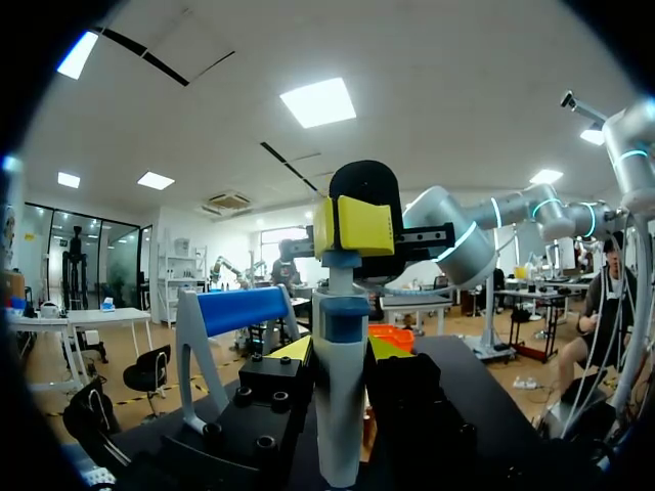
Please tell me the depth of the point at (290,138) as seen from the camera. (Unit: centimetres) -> I'd say 229.4 centimetres.
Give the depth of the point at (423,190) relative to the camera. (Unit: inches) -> Looks like 155.7 inches.
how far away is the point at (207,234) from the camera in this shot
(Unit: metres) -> 4.704 metres from the camera.
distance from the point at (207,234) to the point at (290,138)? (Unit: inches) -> That's roughly 146.2 inches.
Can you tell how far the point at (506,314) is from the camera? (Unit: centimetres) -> 363.9 centimetres or so.
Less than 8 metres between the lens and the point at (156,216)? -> Yes
